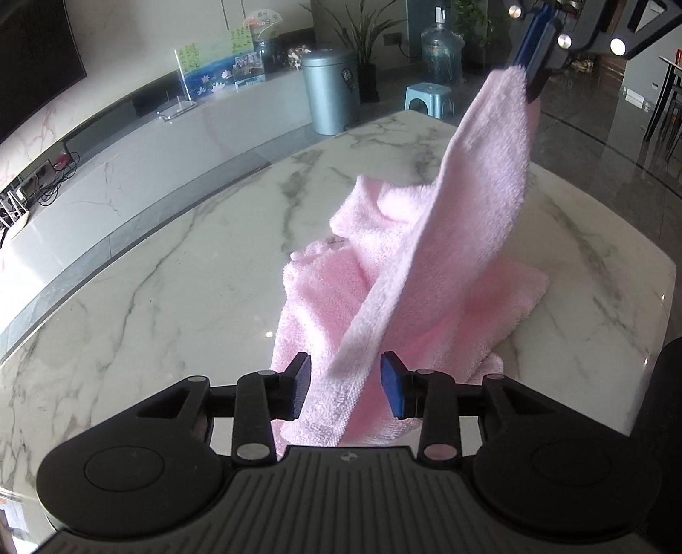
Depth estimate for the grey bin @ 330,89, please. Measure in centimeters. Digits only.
113.3
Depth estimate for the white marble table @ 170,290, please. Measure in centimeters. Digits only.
32.2
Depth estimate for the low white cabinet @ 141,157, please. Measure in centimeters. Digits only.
100.5
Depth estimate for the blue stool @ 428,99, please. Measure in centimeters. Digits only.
126.3
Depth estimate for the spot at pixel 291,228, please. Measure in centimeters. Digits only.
36.1
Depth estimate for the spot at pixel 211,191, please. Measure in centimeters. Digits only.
114.3
